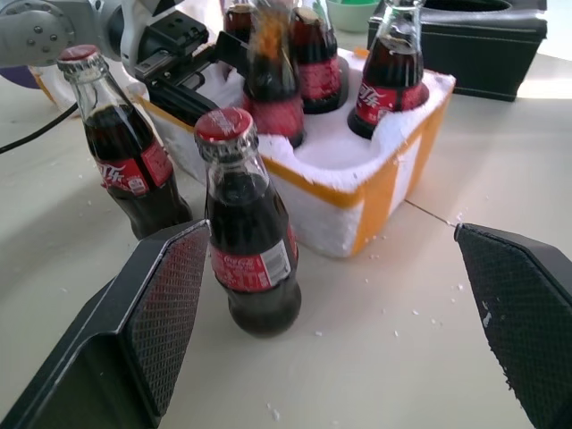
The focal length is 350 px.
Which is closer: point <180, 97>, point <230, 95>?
point <180, 97>
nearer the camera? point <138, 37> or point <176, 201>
point <138, 37>
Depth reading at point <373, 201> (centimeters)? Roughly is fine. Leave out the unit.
25
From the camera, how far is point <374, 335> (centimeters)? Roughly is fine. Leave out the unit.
27
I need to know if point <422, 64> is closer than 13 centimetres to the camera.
No
